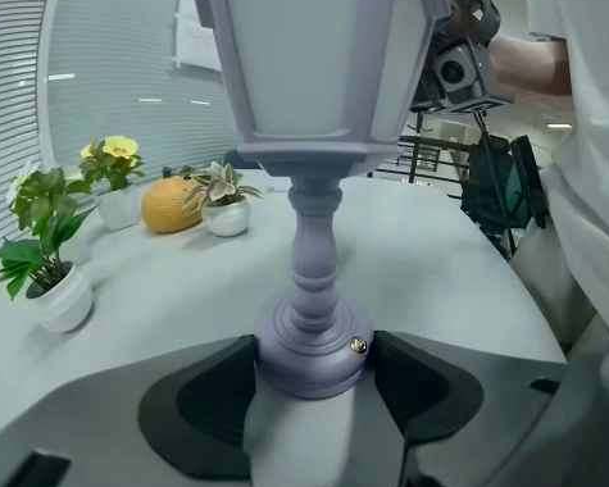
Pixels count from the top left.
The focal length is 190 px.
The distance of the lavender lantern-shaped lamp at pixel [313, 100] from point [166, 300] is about 177 millimetres.
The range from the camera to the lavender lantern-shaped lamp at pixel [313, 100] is 34 millimetres.
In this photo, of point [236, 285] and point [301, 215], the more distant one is point [236, 285].
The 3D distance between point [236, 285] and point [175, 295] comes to 55 millimetres.
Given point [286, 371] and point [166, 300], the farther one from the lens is point [166, 300].
